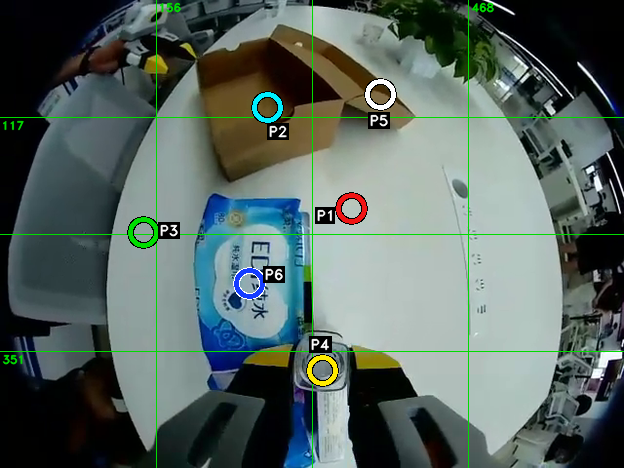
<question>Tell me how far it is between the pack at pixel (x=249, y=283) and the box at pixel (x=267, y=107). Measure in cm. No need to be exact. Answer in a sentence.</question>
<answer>In the real scene, the pack at pixel (x=249, y=283) and the box at pixel (x=267, y=107) are separated by 29 centimetres, point to point.</answer>
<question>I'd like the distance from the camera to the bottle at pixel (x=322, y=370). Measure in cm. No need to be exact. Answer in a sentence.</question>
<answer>The distance between the lens and the bottle at pixel (x=322, y=370) is 9 centimetres.</answer>
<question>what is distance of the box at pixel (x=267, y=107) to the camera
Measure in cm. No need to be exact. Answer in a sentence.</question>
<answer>Seen from the camera, the box at pixel (x=267, y=107) lies at a depth of 28 centimetres.</answer>
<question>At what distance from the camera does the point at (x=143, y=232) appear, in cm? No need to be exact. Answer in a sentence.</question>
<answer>The range from the camera to the point at (x=143, y=232) is 21 centimetres.</answer>
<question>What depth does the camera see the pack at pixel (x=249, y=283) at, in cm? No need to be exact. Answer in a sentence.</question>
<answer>The distance from the camera to the pack at pixel (x=249, y=283) comes out to 18 centimetres.</answer>
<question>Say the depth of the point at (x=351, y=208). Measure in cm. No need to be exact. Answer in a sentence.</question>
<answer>The point at (x=351, y=208) has a depth from the camera of 25 centimetres.</answer>
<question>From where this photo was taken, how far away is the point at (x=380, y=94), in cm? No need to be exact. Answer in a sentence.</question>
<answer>From the lens, the point at (x=380, y=94) is about 18 centimetres away.</answer>
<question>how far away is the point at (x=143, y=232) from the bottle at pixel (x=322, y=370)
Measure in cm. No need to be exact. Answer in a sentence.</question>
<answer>Measured in 3D, the distance from the bottle at pixel (x=322, y=370) to the point at (x=143, y=232) is 29 centimetres.</answer>
